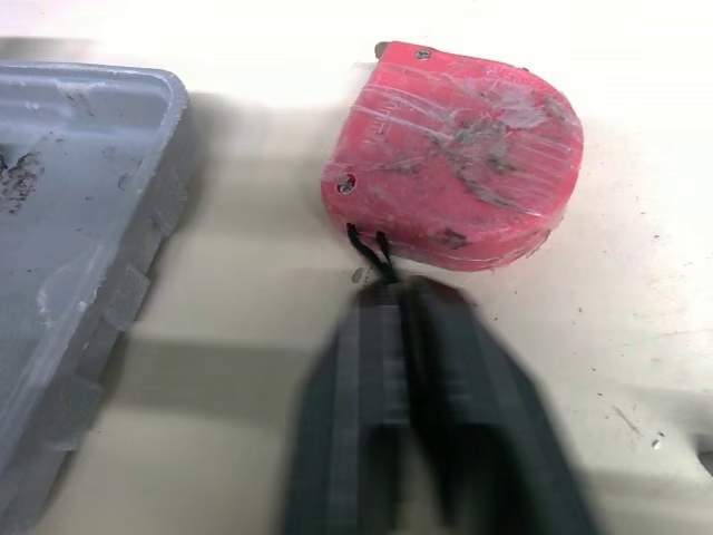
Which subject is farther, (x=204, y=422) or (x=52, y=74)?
(x=52, y=74)

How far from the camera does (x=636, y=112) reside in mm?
122

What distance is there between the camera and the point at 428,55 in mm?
116

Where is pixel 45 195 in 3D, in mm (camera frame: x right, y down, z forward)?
(-87, -21, 120)

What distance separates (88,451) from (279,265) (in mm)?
56

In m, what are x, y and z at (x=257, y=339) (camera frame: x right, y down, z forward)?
(-0.022, 0.016, 0.098)

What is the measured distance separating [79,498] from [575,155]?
0.127 metres

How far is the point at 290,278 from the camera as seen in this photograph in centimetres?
10.5

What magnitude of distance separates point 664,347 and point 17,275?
0.501ft

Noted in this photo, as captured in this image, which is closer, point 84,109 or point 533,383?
point 533,383

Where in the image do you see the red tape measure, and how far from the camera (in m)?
(458, 166), 0.098 m

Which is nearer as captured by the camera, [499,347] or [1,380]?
[499,347]

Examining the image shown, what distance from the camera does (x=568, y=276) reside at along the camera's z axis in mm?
100

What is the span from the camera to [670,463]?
0.082 m

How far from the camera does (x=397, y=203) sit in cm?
9.5

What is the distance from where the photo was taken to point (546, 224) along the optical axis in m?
0.093

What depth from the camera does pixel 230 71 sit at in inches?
5.67

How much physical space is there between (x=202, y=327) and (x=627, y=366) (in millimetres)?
94
